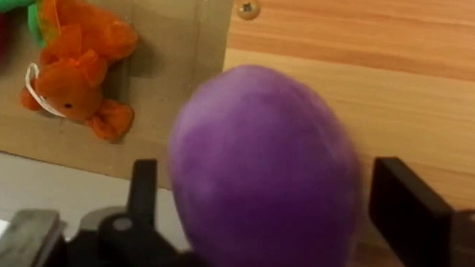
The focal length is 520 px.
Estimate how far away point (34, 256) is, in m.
0.106
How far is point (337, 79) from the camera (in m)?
0.182
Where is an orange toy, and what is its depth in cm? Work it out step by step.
Location: (91, 39)
Edges: (73, 119), (100, 9)
Size in pixels = sqrt((100 - 73)**2 + (119 - 9)**2) = 113 px
Real size ~ 6.4 cm
Distance from the camera = focal length * real size / size in pixels = 520 * 6.4 / 113 = 29.5 cm
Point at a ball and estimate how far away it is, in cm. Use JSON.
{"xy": [265, 166], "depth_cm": 13.7}
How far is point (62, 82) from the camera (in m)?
0.279
